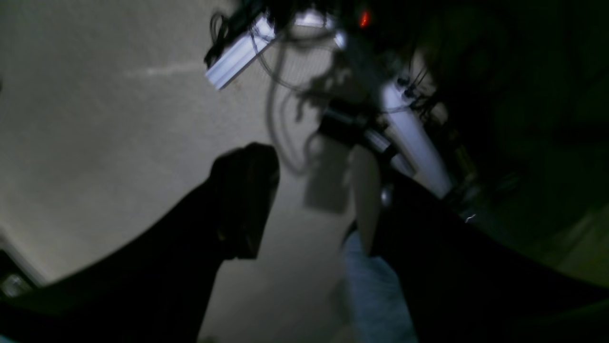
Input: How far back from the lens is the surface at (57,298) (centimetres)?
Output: 4.5 centimetres or so.
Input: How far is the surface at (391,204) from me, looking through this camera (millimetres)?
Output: I'd estimate 81 millimetres.
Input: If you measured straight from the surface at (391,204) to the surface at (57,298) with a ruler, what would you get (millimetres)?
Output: About 80 millimetres, straight-line.
